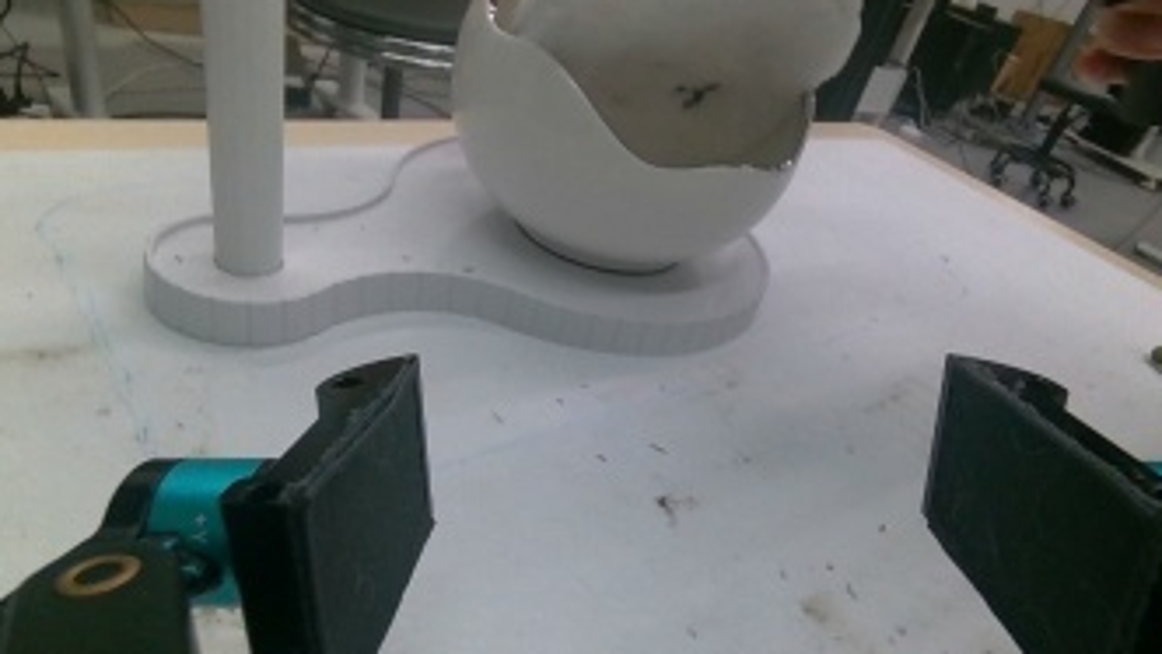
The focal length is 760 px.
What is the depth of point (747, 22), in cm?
24.0
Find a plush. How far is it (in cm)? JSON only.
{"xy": [698, 57], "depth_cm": 25.1}
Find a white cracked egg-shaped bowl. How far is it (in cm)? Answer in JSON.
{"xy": [631, 215], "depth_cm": 26.1}
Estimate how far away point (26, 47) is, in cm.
165.2
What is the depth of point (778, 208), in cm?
45.4
